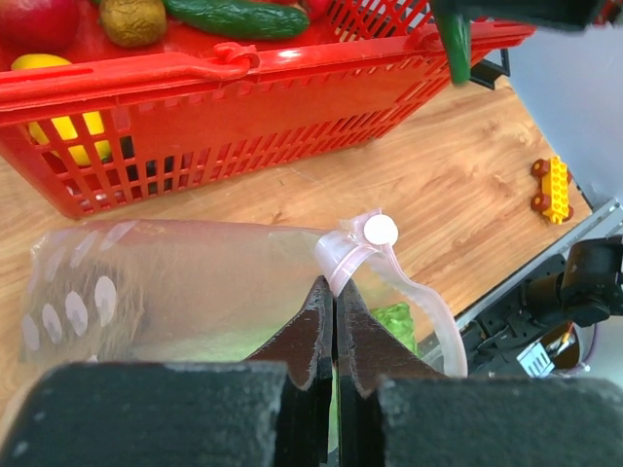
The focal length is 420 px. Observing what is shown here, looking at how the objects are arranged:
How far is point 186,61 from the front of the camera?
0.223 metres

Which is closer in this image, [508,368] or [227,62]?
[227,62]

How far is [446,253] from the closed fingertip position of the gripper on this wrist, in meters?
0.424

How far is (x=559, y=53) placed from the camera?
26.58 inches

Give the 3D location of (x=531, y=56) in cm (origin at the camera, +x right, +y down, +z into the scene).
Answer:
(38.8, -31.2, 71.6)

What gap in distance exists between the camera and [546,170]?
2.069ft

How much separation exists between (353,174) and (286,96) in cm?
23.0

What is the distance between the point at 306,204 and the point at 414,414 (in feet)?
1.521

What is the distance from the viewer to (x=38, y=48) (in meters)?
0.419

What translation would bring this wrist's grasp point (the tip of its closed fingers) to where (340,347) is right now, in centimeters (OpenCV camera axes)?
(-0.3, 0.5, -6.0)

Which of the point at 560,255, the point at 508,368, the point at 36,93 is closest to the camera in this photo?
the point at 36,93

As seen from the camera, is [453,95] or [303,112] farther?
[453,95]

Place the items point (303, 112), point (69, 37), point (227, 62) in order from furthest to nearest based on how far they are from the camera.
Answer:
1. point (69, 37)
2. point (303, 112)
3. point (227, 62)

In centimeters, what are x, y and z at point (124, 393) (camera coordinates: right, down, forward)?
(-1.5, 1.3, 3.4)

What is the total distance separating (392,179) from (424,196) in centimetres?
5.1

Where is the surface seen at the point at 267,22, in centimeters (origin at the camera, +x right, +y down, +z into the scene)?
(-5.3, -25.5, 51.4)

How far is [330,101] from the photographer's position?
35.3 cm

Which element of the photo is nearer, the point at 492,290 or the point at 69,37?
the point at 69,37

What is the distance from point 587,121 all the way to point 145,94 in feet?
2.400

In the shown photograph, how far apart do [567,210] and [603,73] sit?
237 millimetres

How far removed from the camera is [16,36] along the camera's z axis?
0.404 meters

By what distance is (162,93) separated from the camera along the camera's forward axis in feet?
0.776

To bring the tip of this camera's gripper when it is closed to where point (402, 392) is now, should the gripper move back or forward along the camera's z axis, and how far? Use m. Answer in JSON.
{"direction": "back", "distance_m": 0.115}

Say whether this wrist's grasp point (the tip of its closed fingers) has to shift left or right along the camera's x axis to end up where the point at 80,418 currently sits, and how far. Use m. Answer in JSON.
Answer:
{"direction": "left", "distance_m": 0.026}

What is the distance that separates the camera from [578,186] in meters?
0.733

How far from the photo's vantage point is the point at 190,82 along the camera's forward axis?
0.231 meters

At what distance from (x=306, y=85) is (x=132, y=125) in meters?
0.120
